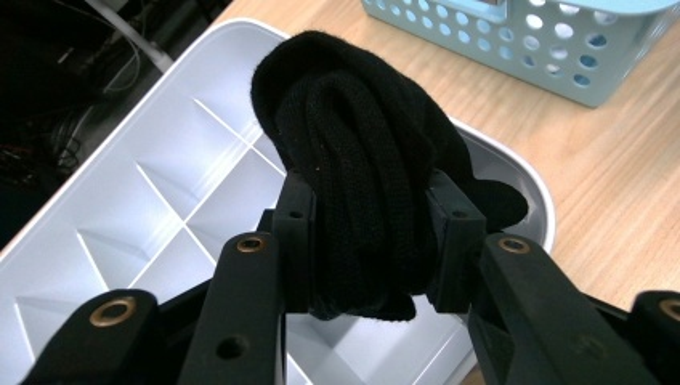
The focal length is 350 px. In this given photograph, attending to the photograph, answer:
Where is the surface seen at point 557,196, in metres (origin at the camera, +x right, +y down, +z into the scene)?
(0.120, 0.002, 0.191)

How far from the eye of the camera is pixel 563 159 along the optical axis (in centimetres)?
19.7

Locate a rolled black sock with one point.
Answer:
(361, 169)

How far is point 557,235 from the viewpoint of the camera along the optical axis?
18.5 centimetres

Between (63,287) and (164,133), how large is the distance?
0.139 metres

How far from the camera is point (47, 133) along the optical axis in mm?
1375

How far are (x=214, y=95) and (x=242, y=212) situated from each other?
90 millimetres

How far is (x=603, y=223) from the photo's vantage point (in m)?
0.179

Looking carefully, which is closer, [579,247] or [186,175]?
[579,247]

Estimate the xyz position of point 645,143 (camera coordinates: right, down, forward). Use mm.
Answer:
(164, -26, 186)

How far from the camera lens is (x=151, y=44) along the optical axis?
1280mm

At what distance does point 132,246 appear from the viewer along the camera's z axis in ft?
0.893

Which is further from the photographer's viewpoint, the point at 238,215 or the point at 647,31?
the point at 238,215

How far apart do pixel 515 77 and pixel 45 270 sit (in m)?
0.348

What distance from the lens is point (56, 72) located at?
1.102 meters

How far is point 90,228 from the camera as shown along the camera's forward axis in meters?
0.249

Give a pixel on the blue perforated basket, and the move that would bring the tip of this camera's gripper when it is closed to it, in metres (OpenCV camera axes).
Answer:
(562, 55), offset (0.107, -0.080, 0.068)

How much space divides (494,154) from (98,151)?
0.239 meters

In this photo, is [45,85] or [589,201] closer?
[589,201]
